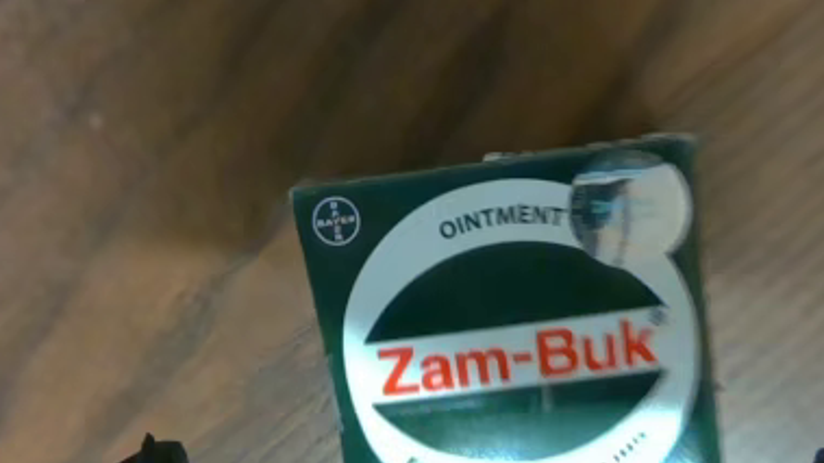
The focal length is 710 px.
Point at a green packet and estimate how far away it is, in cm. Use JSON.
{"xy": [505, 268], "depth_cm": 10.9}
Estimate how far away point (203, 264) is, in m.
0.14
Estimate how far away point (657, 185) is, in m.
0.11
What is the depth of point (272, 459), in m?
0.14
